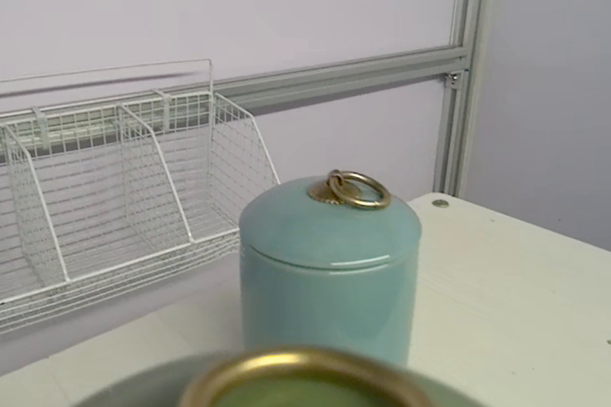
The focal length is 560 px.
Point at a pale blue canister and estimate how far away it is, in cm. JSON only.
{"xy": [329, 236], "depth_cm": 20.8}
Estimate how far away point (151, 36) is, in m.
0.568
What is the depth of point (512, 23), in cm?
79.8
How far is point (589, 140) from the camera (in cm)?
73.6
